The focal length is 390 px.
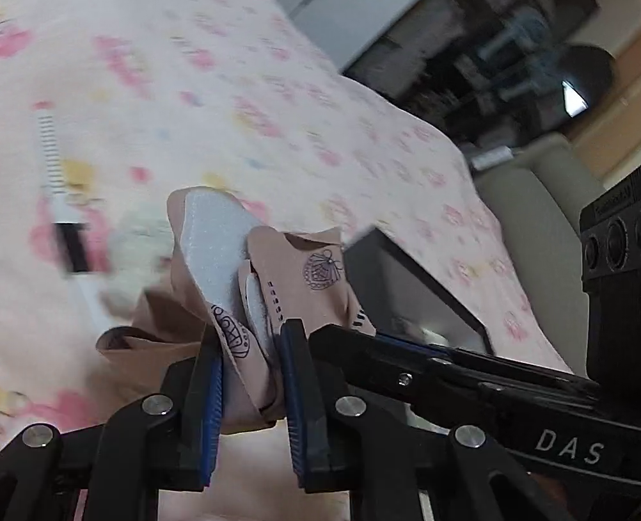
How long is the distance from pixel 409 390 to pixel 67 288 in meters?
0.220

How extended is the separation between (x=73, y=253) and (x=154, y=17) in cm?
45.0

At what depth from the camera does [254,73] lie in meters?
0.656

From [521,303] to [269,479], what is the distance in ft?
2.829

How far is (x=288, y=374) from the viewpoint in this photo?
9.4 cm

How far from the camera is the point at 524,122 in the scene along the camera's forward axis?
2.118m

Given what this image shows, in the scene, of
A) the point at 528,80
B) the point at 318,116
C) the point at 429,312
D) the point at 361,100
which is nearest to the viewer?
the point at 429,312

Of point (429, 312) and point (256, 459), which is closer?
point (256, 459)

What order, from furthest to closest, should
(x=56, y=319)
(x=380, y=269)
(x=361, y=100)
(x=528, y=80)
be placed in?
(x=528, y=80) → (x=361, y=100) → (x=380, y=269) → (x=56, y=319)

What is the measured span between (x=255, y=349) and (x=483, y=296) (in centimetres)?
86.8

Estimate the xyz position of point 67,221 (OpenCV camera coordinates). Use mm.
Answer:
(-182, -26, 241)

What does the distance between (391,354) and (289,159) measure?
0.481 metres

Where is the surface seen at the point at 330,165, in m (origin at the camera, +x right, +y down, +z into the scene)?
(0.020, -0.165, 0.675)

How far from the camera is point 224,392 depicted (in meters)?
0.108

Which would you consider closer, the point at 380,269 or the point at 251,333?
the point at 251,333

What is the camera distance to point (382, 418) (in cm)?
7.8

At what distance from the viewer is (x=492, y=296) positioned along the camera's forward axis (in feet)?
2.908

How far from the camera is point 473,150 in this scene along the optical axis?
225.2 centimetres

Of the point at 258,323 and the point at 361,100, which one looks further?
the point at 361,100

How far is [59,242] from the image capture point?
0.229 m

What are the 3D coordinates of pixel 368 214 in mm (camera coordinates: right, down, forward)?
(86, -81, 690)

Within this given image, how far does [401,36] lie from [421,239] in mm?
1462

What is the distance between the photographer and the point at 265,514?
0.241 meters
